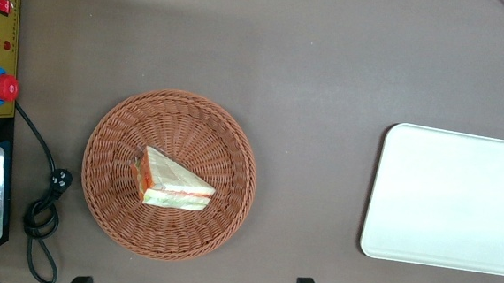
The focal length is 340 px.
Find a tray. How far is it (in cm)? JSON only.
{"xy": [441, 199], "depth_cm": 66.2}
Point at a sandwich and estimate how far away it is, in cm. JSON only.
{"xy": [169, 182], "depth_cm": 52.5}
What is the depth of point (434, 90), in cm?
62.7
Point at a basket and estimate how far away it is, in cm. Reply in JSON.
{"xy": [115, 141], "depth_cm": 60.0}
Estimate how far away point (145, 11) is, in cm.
58.2
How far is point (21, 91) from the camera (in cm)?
59.5
